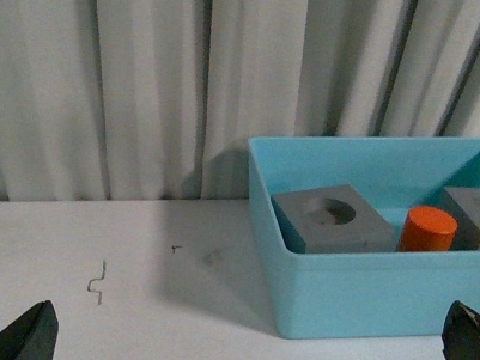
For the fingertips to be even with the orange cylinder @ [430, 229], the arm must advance 28.5 cm.
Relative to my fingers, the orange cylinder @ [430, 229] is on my right.
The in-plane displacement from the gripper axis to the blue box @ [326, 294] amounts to 9.8 cm right and 19.2 cm down.
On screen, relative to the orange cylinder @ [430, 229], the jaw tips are lower.
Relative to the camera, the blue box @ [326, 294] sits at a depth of 39.6 cm.
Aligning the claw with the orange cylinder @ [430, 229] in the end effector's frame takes 20.2 cm right and 16.4 cm down.
